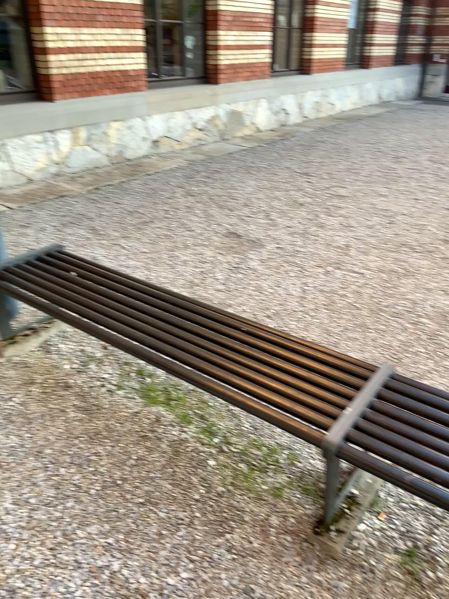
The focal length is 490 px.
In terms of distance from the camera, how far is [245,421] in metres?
2.33

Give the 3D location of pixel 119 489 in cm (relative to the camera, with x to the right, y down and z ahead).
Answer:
(-41, 77, 196)

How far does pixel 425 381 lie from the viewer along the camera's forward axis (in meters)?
2.60

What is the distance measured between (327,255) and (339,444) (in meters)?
2.79

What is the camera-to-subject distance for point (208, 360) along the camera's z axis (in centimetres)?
190

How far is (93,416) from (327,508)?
1.15 meters

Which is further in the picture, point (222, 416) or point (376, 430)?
point (222, 416)

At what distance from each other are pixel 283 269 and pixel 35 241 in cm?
220

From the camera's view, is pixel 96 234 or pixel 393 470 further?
pixel 96 234

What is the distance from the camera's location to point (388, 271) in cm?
387

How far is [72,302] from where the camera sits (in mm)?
2352

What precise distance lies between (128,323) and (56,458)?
65cm

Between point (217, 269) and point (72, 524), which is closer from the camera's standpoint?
point (72, 524)

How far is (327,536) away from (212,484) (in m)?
0.48

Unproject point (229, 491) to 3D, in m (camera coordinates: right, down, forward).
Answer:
(0.02, 0.79, 1.96)

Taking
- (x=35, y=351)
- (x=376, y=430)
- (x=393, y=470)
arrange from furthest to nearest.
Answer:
(x=35, y=351) > (x=376, y=430) > (x=393, y=470)

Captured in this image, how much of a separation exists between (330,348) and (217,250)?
180 cm

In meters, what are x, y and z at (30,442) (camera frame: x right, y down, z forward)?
(-0.85, 0.66, 2.18)

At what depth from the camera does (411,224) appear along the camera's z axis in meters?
4.83

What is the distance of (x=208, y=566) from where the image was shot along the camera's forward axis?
65.9 inches

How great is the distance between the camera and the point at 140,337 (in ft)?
6.70

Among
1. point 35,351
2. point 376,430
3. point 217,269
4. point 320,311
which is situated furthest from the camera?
point 217,269

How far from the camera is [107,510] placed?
1863mm
